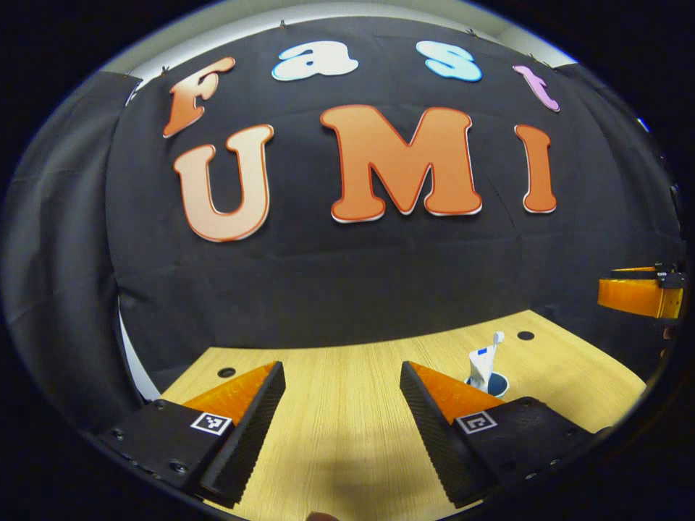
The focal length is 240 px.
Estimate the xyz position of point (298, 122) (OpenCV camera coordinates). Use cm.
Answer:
(-10.3, -33.8, 40.3)

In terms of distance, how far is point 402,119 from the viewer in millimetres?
398

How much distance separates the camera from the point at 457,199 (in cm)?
44.0

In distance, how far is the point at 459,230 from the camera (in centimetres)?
46.8

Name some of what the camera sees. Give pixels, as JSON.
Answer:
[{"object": "cup", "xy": [495, 383]}]

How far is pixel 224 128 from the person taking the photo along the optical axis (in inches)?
15.75

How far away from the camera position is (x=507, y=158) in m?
0.415

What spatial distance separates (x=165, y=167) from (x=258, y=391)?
65.1cm

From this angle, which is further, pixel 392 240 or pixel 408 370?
pixel 392 240

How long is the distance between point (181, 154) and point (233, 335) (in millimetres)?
577

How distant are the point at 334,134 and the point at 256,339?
60.5 cm

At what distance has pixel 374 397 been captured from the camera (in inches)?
16.85

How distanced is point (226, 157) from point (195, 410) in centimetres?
53.4

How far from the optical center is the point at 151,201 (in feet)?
1.436

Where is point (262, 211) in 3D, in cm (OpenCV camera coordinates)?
(-17.9, -11.7, 45.0)

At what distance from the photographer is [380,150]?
16.34 inches

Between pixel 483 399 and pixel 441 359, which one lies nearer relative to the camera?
pixel 483 399

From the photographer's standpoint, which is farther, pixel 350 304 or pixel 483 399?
pixel 350 304
